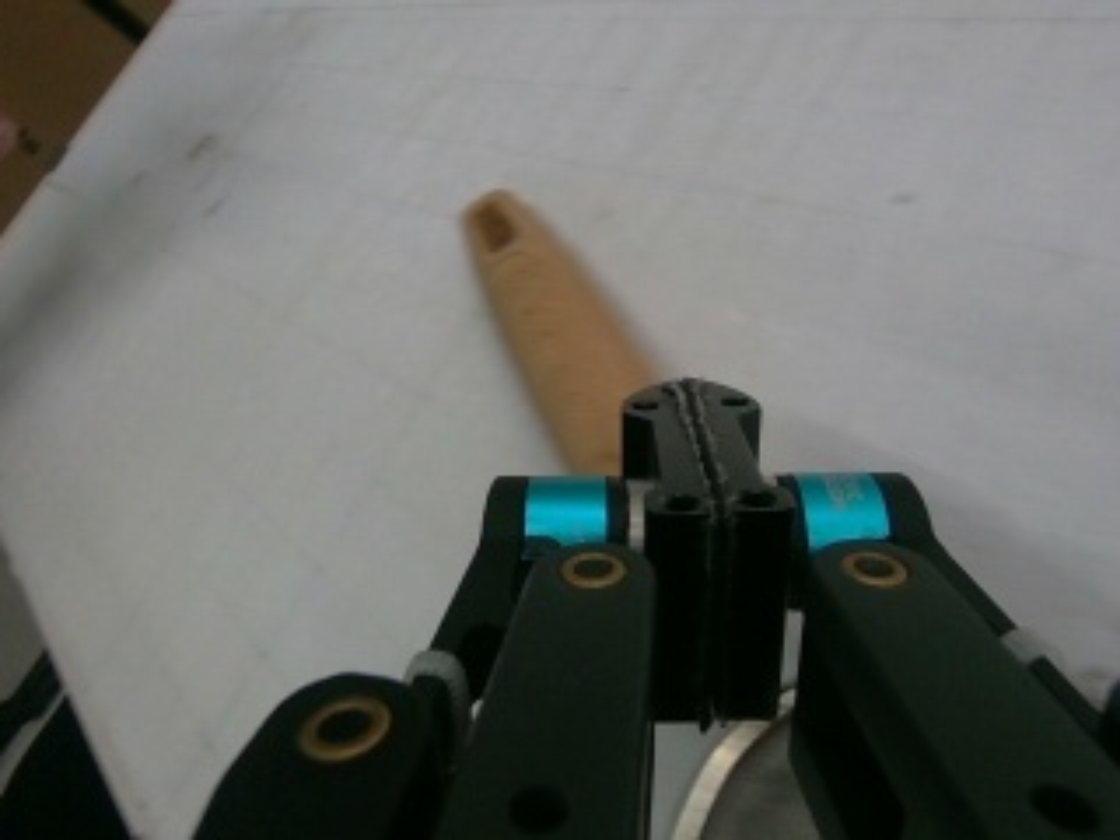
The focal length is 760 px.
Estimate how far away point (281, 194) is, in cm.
27.5
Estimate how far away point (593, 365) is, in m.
0.149
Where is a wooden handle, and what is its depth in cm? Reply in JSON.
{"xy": [582, 362], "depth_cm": 15.3}
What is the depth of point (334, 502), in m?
0.189
